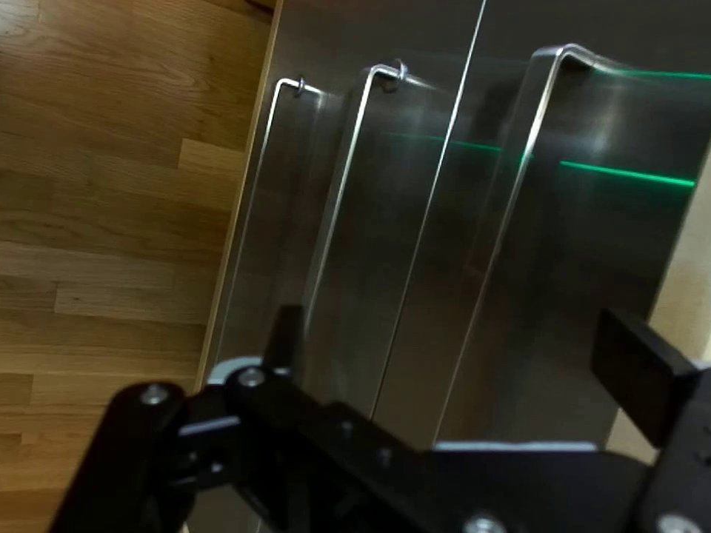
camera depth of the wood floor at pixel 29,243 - 87 cm
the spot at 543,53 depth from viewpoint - 31 cm
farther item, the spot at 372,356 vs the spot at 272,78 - The spot at 272,78
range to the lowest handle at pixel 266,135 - 66 cm
